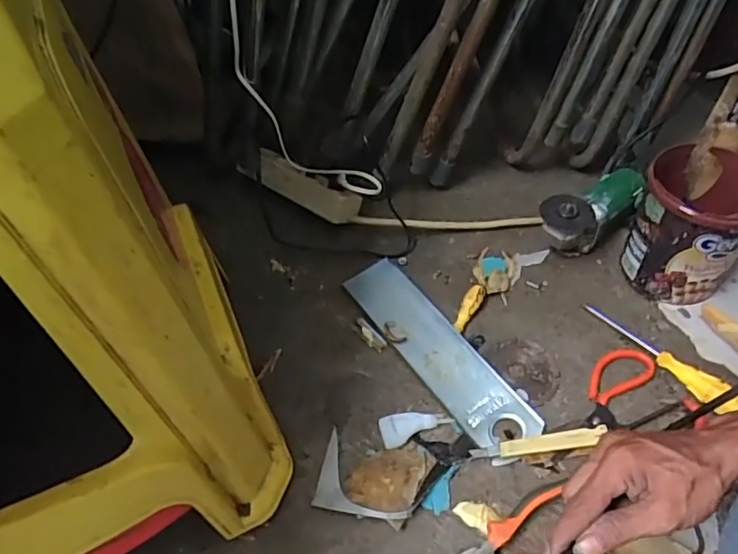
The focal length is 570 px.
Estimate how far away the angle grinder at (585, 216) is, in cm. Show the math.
Edges: (542, 224), (644, 184)
True size ≈ 15.6 cm
Size in the image = √((644 - 542)² + (224 - 184)²) = 110 px
Depth = focal length · true size / size in the image = 570 · 15.6 / 110 = 80.8 cm
